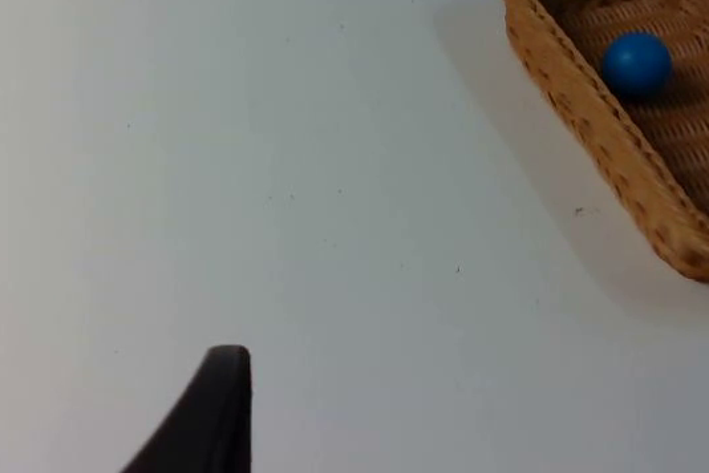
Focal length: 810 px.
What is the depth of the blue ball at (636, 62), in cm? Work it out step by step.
Real span ≈ 4.4 cm
Endpoints: (636, 32), (636, 97)
Apparent span = 97 - 32 = 65 px
Distance from the camera = focal length * real span / apparent span = 810 * 4.4 / 65 = 54.8 cm
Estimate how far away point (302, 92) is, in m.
0.568
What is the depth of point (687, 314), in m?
0.473
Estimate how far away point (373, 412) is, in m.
0.416
